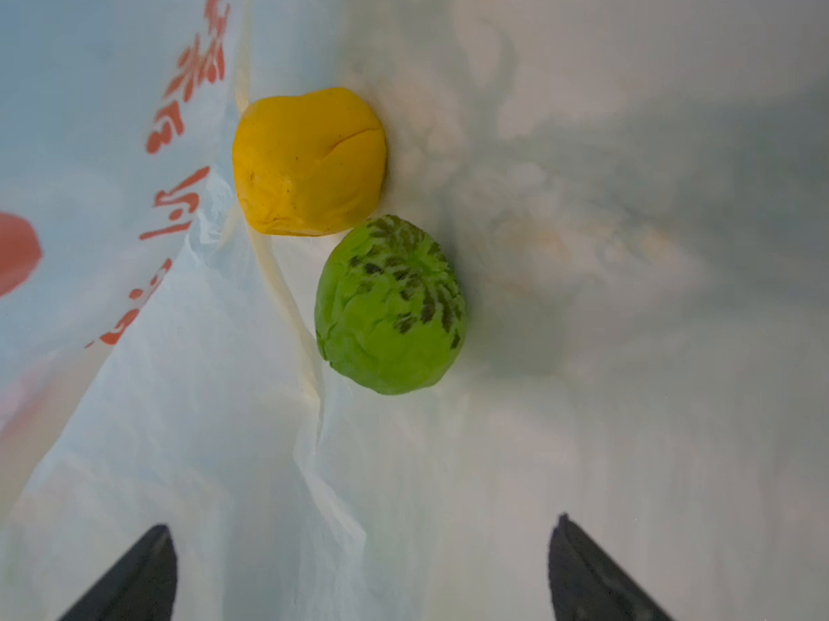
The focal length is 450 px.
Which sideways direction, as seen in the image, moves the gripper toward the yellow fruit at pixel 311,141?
Left
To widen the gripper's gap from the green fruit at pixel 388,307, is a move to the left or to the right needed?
Left
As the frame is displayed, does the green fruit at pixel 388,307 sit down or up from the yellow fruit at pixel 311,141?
Down
